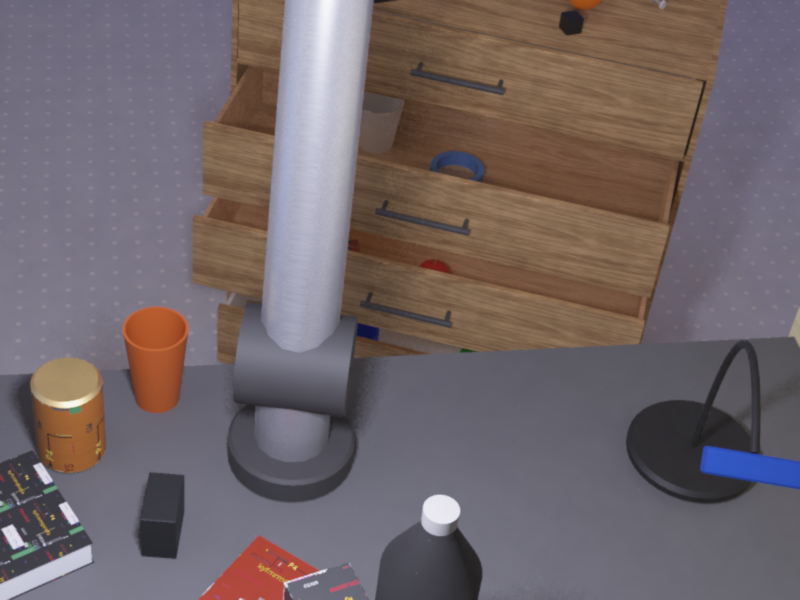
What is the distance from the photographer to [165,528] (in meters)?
1.482

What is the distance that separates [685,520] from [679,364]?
0.250m

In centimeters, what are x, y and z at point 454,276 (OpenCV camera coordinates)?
(9.0, -3.9, 243.3)

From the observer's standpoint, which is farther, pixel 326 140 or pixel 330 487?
pixel 330 487

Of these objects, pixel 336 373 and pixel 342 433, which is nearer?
pixel 336 373

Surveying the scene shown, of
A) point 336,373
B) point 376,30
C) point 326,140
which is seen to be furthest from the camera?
point 376,30

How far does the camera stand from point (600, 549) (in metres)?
1.577

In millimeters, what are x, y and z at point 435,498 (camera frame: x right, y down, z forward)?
(29, 163, 1202)

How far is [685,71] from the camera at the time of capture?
2346 millimetres

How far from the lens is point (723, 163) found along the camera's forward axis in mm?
3582

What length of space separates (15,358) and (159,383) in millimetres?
1335

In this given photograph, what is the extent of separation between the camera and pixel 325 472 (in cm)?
157.6

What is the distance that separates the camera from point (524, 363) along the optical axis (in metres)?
1.781

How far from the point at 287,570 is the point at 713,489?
488 millimetres

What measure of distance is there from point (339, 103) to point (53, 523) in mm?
524

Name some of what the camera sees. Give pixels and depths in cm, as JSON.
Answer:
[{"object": "box", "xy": [162, 515], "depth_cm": 148.0}]

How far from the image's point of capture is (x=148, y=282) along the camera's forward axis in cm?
306.9

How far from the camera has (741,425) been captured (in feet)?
5.627
